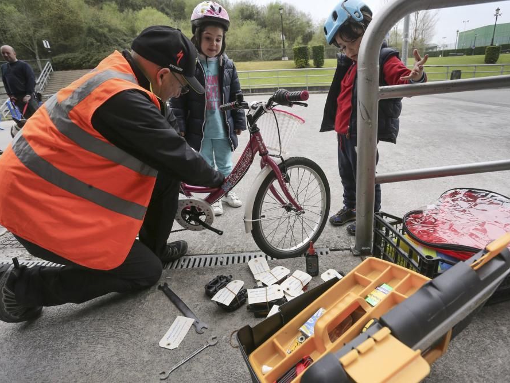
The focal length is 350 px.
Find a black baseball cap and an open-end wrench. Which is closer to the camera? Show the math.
Black baseball cap: at (169, 51), depth ≈ 113.6 cm
Open-end wrench: at (183, 308), depth ≈ 125.7 cm
Depths: 113.6 < 125.7
Closer to the camera: black baseball cap
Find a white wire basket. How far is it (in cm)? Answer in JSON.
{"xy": [283, 127], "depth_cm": 149.0}
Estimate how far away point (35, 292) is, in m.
1.217
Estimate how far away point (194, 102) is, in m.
1.799
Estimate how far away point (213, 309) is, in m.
1.253
